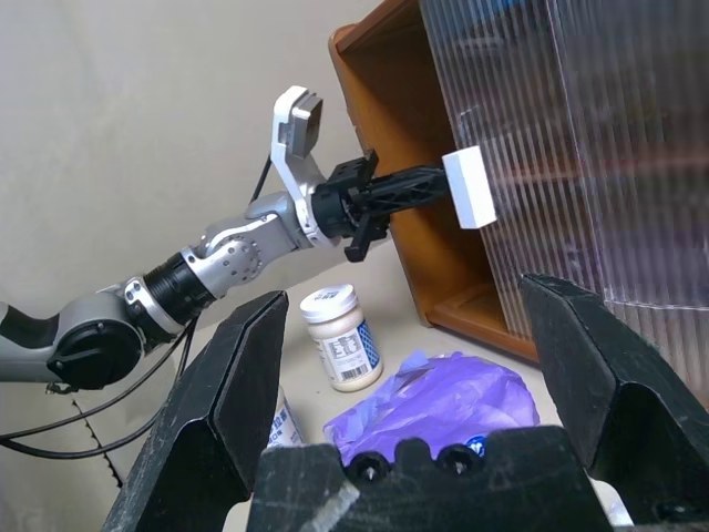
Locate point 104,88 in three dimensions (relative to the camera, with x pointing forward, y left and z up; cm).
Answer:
(88.9, 51.8, 36.6)

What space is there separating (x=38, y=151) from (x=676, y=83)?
3.427 feet

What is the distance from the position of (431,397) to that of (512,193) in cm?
15.9

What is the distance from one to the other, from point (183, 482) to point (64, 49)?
1069 mm

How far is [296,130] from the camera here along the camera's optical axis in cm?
34.6

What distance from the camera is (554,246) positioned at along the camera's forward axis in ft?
1.005

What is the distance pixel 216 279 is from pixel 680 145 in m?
0.337

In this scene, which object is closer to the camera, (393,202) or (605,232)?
(605,232)

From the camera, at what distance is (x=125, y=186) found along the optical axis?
3.066 ft

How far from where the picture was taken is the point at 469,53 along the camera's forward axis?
1.004 ft

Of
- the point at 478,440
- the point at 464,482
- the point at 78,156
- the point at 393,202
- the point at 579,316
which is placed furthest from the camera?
the point at 78,156

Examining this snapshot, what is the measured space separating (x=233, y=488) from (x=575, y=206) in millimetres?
276

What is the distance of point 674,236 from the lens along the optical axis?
0.239 m

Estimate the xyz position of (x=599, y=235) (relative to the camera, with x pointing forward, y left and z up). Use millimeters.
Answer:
(275, -156, 18)

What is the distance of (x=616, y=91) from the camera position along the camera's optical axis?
23.6 cm

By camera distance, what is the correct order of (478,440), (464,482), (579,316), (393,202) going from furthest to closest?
(393,202) > (478,440) > (579,316) > (464,482)

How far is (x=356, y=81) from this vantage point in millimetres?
431

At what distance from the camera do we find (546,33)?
0.836 ft

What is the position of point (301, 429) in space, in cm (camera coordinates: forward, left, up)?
(39.2, 4.7, -15.0)

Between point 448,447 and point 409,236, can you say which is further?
point 409,236

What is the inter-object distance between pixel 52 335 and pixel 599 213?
414mm

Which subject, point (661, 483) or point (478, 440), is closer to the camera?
point (661, 483)

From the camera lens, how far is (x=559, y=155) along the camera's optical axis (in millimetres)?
277
